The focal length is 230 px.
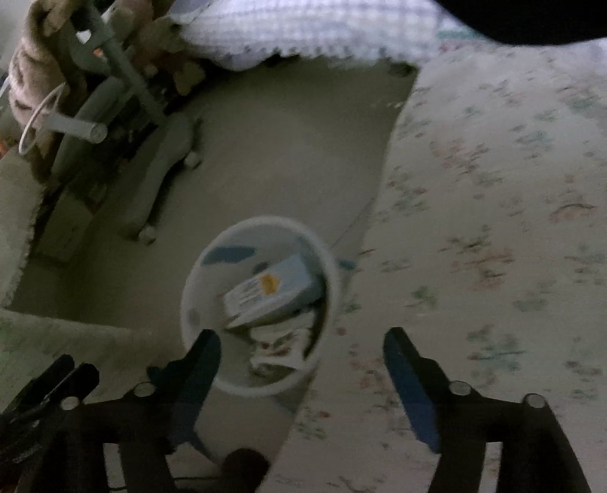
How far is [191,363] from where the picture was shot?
0.241ft

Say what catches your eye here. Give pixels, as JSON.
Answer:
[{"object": "bin", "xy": [197, 296]}]

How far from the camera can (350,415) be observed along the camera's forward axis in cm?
17.0

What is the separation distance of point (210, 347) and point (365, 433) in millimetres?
159

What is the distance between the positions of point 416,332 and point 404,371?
0.110 metres

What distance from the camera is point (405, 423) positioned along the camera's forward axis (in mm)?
147

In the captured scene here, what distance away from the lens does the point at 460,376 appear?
143mm

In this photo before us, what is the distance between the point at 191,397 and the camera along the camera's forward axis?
0.208 ft

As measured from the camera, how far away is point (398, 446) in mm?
140

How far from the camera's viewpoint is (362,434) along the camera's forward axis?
6.22 inches

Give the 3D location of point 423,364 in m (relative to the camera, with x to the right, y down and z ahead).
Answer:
(0.044, 0.042, 0.076)

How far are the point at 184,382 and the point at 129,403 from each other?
0.80 inches

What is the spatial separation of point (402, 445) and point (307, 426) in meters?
0.087

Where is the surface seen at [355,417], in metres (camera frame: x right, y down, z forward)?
(0.044, 0.139, 0.167)

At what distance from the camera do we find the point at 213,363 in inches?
3.37
